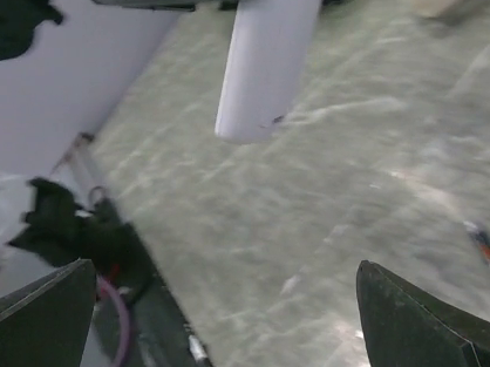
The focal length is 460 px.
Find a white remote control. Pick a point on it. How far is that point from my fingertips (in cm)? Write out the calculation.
Where the fingertips would meet: at (224, 271), depth ≈ 14.9 cm
White remote control: at (272, 34), depth ≈ 18.8 cm
Ahead = object depth − fingertip depth = 18.8 − 14.9 = 3.9 cm
Right of the fingertips ≈ 1.8 cm
Down from the fingertips ≈ -9.2 cm
Total distance = √(ahead² + right² + down²) = √(3.9² + 1.8² + (-9.2)²) = 10.2 cm
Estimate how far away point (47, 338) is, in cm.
11.3
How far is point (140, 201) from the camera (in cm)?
65.1
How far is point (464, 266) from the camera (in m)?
0.344
